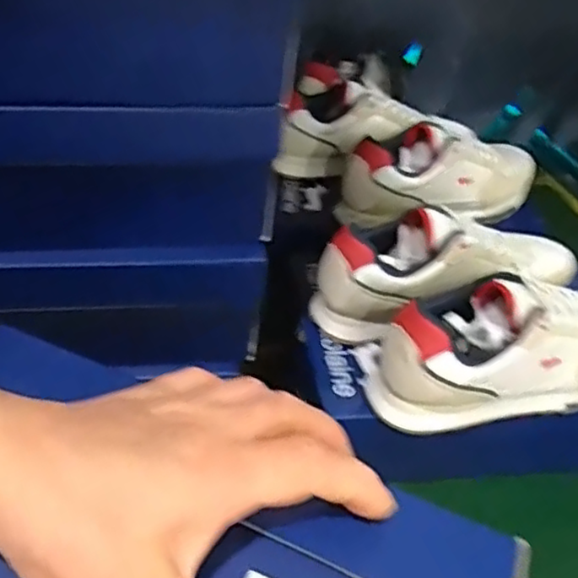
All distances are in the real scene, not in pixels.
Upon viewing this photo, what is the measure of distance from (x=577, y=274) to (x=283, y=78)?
1.393 ft

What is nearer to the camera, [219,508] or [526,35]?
[219,508]

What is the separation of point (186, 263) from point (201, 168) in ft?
0.26

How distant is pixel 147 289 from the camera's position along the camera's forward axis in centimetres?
51.4

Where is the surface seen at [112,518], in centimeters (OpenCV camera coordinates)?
(-5.3, 6.9, 20.1)

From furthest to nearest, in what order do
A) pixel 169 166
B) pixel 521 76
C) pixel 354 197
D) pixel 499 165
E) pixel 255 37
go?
pixel 521 76 > pixel 499 165 > pixel 354 197 > pixel 169 166 > pixel 255 37

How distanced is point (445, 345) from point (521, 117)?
66.2 cm

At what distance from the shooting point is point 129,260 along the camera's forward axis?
1.688 ft

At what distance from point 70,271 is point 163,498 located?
329mm

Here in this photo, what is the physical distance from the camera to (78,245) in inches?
20.28

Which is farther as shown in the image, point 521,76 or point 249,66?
point 521,76

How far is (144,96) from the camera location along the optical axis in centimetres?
43.7

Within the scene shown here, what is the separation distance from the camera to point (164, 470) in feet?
0.70

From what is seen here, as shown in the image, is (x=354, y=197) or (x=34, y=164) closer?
(x=34, y=164)

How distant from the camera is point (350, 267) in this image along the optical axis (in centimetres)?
63.1

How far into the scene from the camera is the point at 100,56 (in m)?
0.42

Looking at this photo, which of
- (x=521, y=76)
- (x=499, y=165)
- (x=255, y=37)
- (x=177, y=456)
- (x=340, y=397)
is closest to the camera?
(x=177, y=456)

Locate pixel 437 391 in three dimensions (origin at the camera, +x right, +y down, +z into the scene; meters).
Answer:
(0.124, 0.086, 0.568)

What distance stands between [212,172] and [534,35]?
0.63 meters

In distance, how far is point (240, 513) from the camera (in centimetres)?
22.2

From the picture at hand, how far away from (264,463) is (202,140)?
29.3 cm

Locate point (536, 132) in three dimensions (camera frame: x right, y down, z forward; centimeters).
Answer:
(39.9, -25.4, 109.2)

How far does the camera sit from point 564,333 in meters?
0.58
